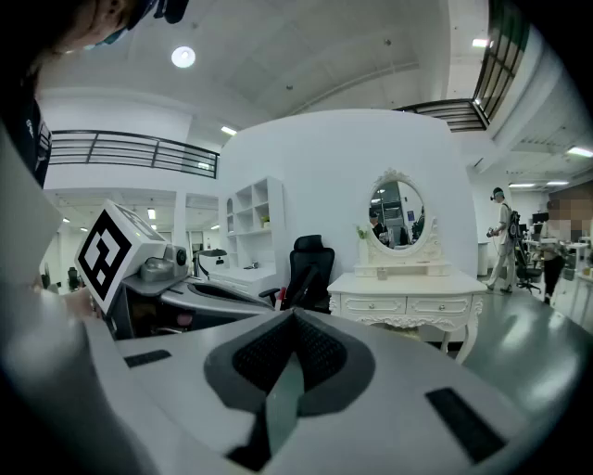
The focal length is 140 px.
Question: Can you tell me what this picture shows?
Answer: A fisheye view from a gripper shows a bright white indoor space with a vanity table and oval mirror, a black office chair, white shelves, and a few people off to the right.

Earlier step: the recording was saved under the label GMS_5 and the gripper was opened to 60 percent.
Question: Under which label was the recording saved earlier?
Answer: The recording was saved under the label GMS_5.

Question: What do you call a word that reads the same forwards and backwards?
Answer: A word that reads the same both ways is called a palindrome.

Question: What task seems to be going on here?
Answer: It looks like someone is recording or testing hand-held grippers in a furnished room, though the exact task isn't clear.

Question: Camera-to-point near 381,273 range? Report lengths in cm. Leave out the unit.
Answer: 88.1

Question: Where along the depth axis is the point at 213,158, counting from the camera? Report lengths in cm. Leave out the unit.
Answer: 309.3

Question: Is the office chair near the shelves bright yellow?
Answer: No, the office chair is black.

